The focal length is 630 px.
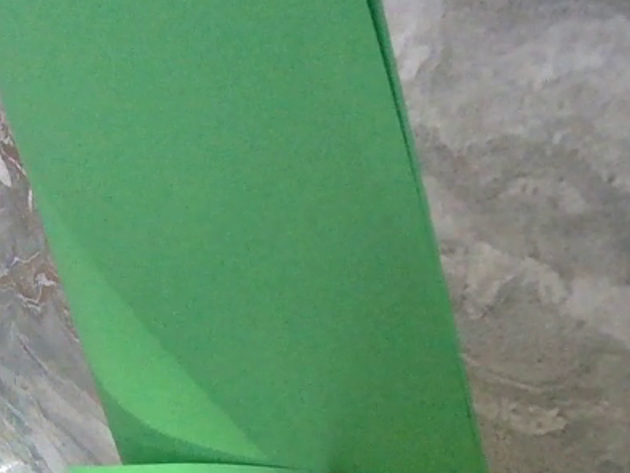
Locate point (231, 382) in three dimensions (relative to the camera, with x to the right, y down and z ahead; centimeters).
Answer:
(-1.5, 2.5, 10.7)

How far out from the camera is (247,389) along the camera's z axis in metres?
0.103

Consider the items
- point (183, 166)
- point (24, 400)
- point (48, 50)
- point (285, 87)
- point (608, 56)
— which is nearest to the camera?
point (608, 56)

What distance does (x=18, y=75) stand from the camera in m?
0.141

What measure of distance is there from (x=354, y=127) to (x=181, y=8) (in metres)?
0.037

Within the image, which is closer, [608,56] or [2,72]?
[608,56]

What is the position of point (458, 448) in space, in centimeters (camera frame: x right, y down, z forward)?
(1.7, 2.5, 7.3)

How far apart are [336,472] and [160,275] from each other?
0.161 ft

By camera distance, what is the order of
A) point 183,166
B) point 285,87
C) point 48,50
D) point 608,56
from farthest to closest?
1. point 48,50
2. point 183,166
3. point 285,87
4. point 608,56

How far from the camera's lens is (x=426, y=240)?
0.231 ft

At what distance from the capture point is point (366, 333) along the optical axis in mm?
80

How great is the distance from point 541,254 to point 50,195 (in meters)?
0.117

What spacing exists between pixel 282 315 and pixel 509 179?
1.66 inches

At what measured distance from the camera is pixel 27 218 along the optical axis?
0.158m

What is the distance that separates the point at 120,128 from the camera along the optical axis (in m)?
0.114

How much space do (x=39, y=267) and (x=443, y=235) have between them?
0.411 feet

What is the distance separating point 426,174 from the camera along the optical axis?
6.9cm

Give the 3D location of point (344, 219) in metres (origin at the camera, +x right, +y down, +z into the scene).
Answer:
(0.004, -0.002, 0.079)

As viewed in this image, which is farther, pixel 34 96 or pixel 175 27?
pixel 34 96

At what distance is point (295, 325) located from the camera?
0.091m

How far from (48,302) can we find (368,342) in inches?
4.37

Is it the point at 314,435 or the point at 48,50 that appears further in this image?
the point at 48,50

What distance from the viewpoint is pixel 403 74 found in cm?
6.8
